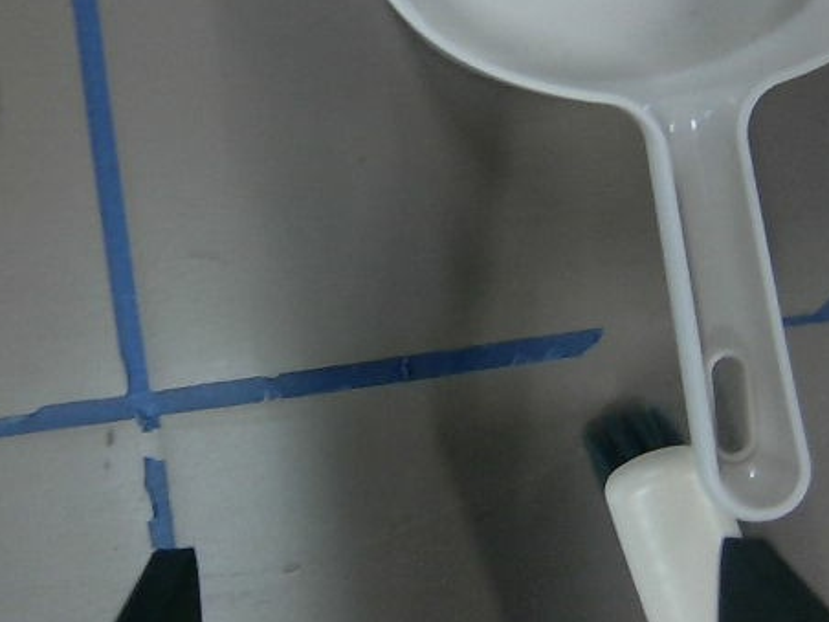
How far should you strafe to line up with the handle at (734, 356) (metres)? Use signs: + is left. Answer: -0.093
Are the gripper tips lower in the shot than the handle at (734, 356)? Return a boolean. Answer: True
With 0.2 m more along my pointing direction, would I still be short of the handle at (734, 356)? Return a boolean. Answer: False
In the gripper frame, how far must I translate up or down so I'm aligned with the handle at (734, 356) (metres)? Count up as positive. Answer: 0.017
